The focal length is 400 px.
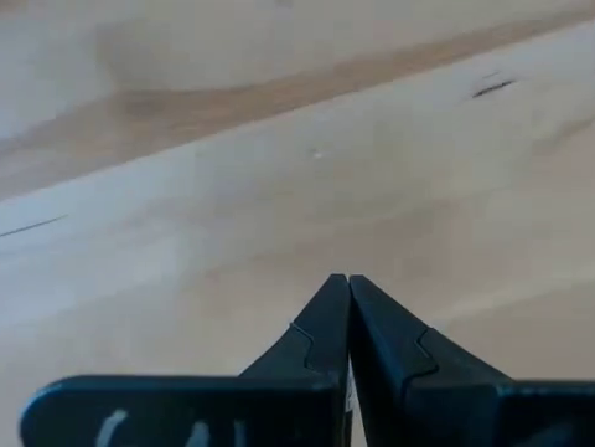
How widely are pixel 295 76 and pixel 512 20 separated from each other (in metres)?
0.074

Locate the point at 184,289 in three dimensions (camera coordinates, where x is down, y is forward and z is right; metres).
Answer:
(0.024, 0.150, -0.042)

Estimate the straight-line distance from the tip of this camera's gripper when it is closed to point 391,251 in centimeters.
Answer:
4.1

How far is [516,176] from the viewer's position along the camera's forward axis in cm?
13.8

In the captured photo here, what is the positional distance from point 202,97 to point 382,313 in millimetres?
97

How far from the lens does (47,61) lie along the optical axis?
0.453ft

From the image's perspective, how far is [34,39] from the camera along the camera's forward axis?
0.137 meters

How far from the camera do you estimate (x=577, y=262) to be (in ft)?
0.465

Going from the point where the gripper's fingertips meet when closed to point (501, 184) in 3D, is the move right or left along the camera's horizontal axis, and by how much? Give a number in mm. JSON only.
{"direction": "right", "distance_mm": 57}

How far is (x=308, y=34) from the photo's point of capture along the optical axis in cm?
13.3

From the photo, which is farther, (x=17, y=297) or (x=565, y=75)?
(x=17, y=297)

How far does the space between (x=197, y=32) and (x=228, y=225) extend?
0.065m

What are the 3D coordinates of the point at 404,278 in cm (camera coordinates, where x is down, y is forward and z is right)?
(2.0, 14.5, 3.9)

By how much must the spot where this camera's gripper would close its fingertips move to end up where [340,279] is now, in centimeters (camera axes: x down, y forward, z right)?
(-0.6, -0.6, -0.4)

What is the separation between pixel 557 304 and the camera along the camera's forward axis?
0.145m

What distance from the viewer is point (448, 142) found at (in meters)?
0.137

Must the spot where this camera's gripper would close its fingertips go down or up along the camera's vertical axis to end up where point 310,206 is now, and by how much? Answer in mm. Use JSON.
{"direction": "up", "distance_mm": 26}

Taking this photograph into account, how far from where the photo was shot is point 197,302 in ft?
0.493

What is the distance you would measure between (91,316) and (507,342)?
158 millimetres

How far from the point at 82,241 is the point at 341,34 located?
116 millimetres

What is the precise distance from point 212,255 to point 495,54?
119mm

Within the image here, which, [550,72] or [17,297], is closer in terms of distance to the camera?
[550,72]

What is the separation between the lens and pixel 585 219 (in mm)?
139

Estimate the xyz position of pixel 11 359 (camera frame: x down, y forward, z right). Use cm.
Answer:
(5.2, 15.7, -10.9)
